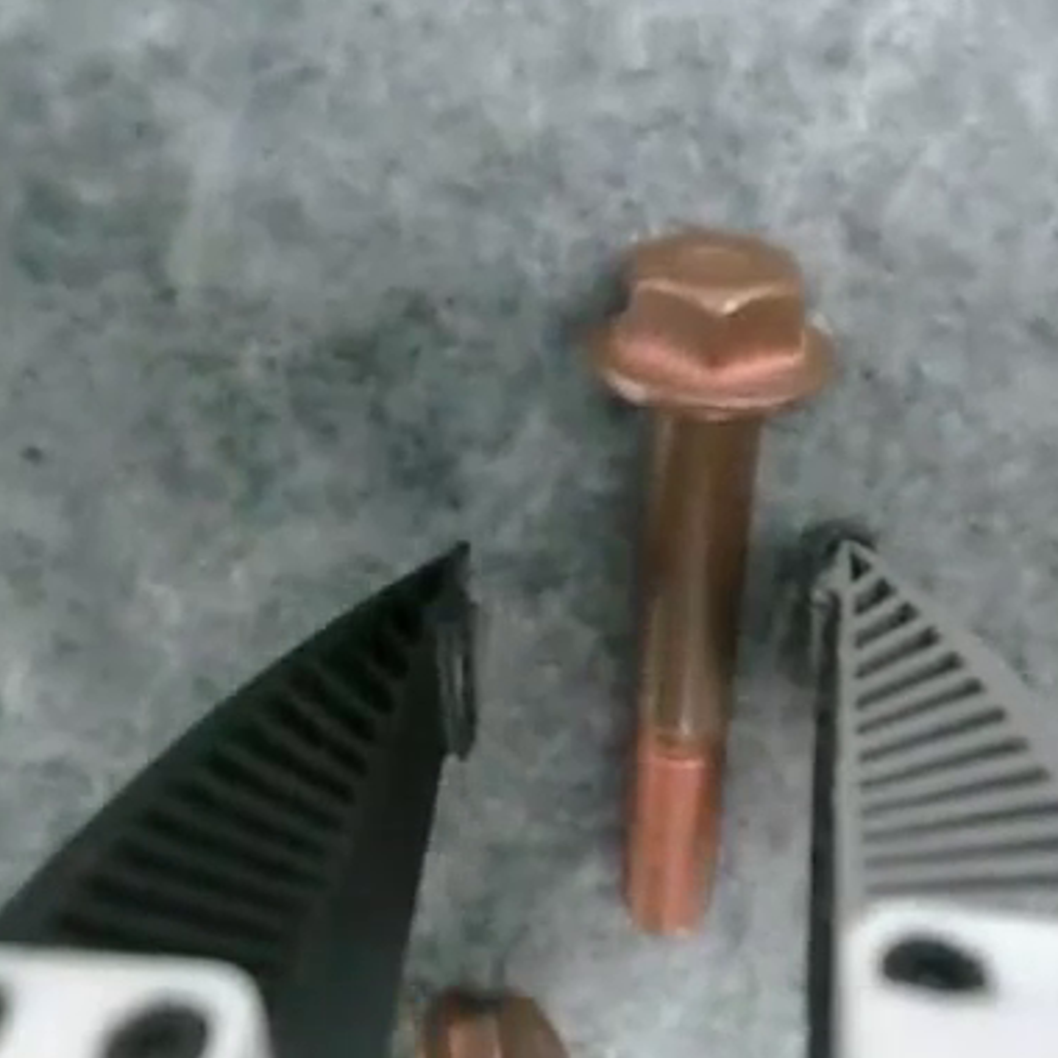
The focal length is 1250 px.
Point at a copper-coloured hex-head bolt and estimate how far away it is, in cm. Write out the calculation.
Position in the image: (471, 1031)
Edge pixels: (421, 1031), (555, 1031)
Size in pixels = 555 - 421 = 134 px
Real size ≈ 1.5 cm
Distance = focal length · real size / size in pixels = 1250 · 1.5 / 134 = 14.0 cm
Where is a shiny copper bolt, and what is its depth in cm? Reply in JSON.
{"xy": [711, 349], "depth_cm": 9.9}
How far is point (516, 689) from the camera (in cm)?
12.6
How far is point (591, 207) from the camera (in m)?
0.11
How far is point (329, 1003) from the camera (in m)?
0.09
